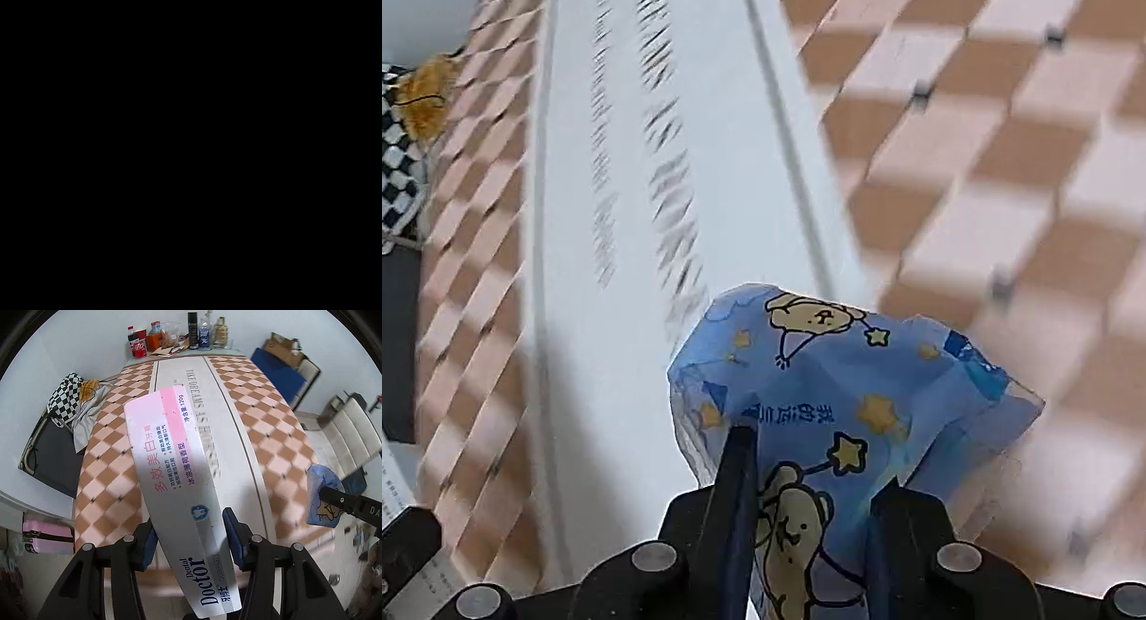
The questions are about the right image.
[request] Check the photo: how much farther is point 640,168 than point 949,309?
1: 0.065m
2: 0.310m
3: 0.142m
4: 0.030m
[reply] 3
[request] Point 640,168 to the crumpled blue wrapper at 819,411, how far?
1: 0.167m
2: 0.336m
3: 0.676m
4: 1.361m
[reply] 2
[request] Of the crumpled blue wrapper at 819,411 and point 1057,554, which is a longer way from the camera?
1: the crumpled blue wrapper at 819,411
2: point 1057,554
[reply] 2
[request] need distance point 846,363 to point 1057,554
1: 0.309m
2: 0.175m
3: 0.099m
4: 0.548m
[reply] 2
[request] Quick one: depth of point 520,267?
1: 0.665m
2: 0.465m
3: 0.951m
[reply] 2
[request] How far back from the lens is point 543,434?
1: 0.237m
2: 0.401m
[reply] 2
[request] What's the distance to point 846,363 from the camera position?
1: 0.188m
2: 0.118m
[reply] 2
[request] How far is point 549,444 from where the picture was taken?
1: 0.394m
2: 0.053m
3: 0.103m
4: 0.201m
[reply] 1
